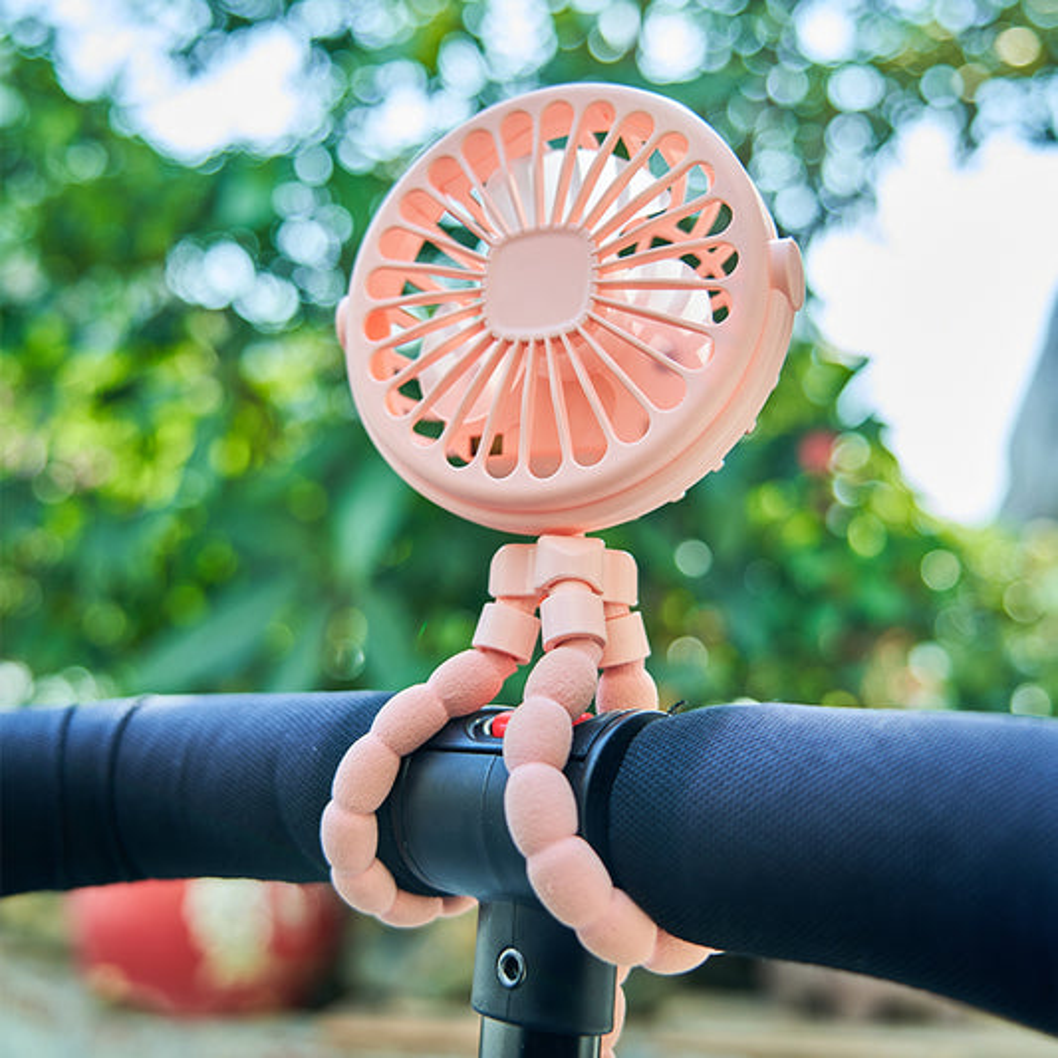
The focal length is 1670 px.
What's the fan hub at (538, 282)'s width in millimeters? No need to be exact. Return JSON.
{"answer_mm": 25}
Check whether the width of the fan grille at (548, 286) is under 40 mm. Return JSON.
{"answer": false}
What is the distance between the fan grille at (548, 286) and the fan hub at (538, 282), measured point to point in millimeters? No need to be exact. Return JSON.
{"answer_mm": 3}
